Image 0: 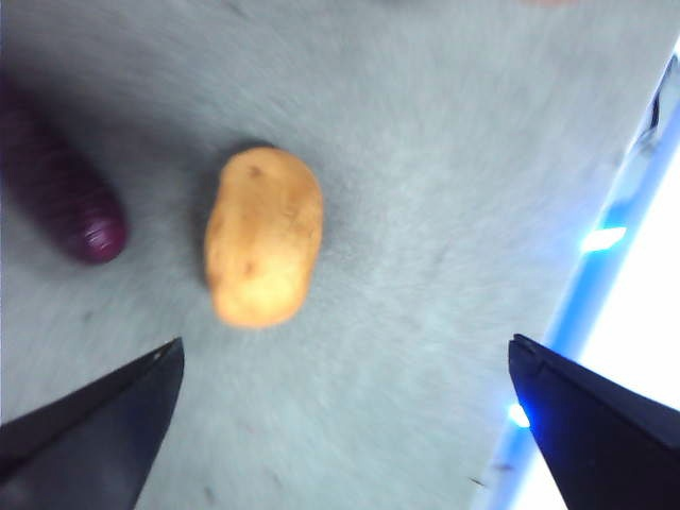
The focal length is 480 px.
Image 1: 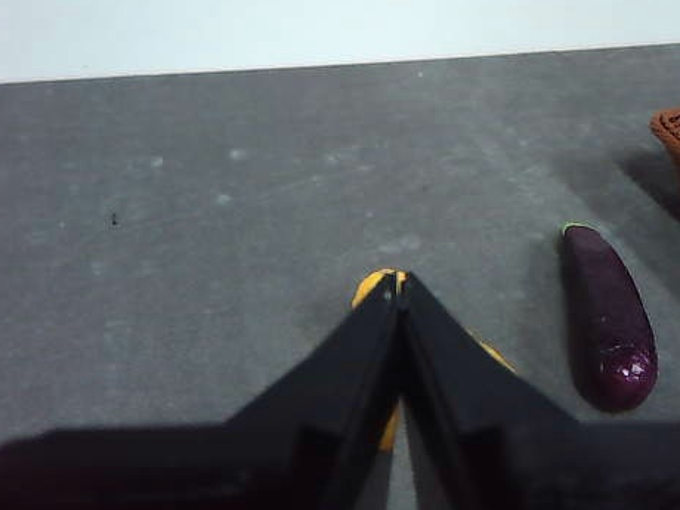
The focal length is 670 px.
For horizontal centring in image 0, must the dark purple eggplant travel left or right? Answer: right
